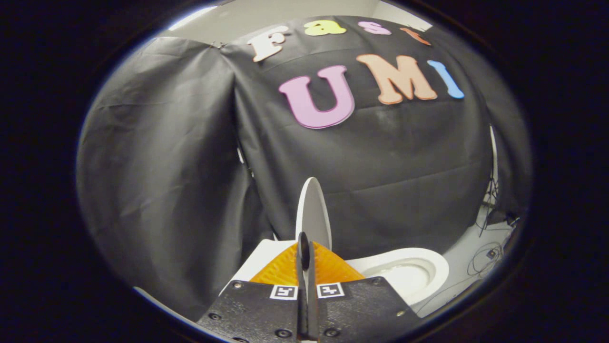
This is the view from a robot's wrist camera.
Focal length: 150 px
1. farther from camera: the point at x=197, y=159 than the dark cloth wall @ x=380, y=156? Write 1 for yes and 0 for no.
0
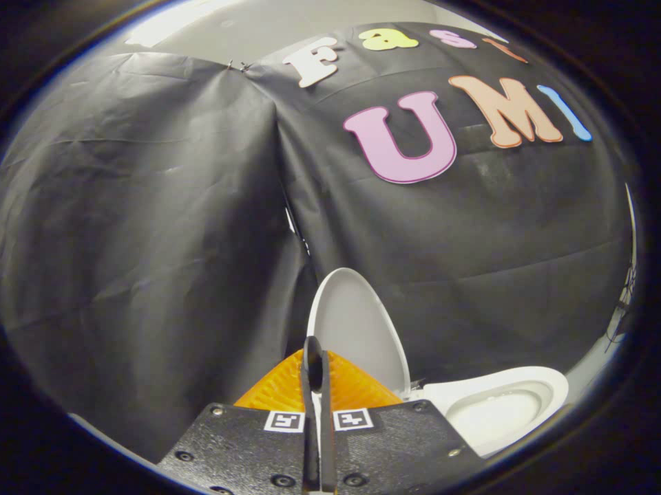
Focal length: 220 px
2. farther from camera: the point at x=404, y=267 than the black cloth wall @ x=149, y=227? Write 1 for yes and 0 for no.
1
